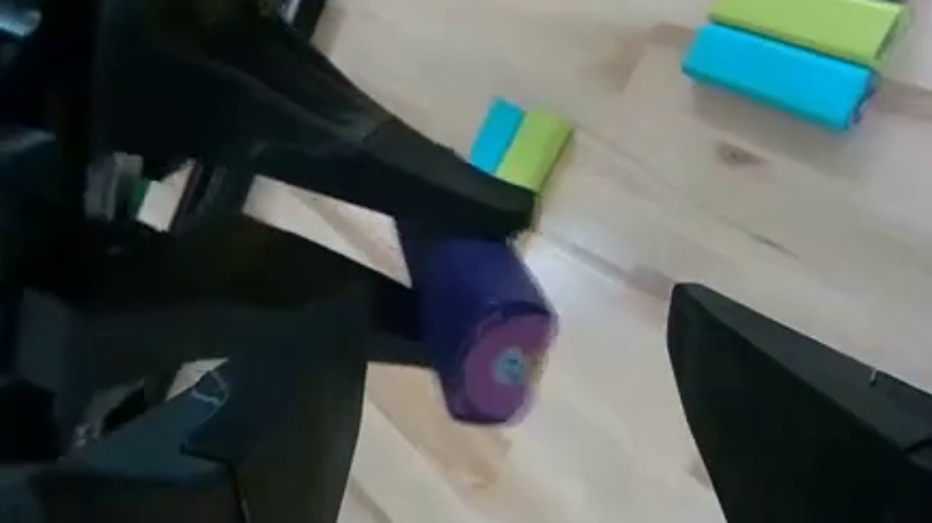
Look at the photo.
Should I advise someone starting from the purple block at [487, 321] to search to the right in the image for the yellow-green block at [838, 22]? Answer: yes
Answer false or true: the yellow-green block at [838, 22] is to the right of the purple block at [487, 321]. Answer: true
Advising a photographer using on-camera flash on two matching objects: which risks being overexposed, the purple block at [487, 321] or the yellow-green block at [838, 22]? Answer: the purple block
